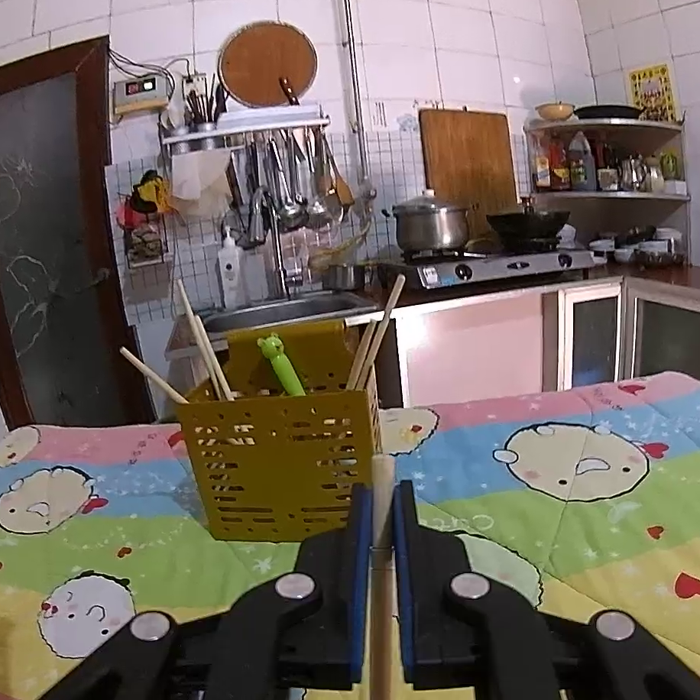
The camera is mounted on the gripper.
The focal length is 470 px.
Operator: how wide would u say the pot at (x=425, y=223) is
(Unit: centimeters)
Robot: Maybe 23.0 cm.
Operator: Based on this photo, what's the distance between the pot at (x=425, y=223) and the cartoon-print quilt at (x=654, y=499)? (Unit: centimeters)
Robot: I'd say 123.3 cm.
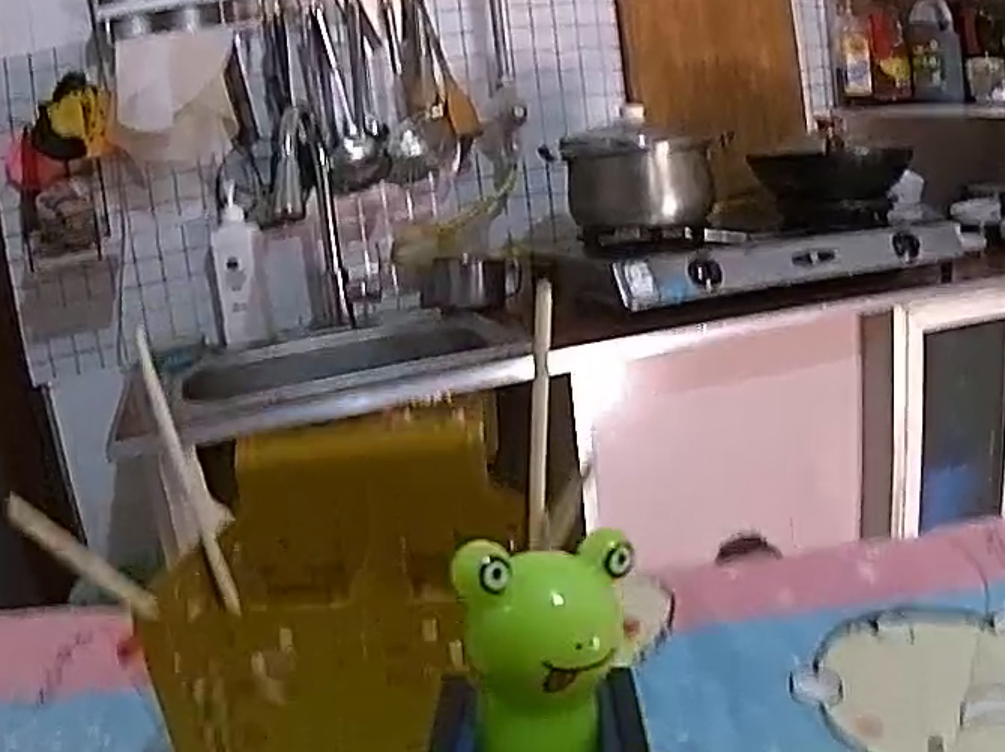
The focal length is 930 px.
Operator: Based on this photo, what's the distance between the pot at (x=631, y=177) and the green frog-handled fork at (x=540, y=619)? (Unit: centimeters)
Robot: I'd say 138.2 cm.
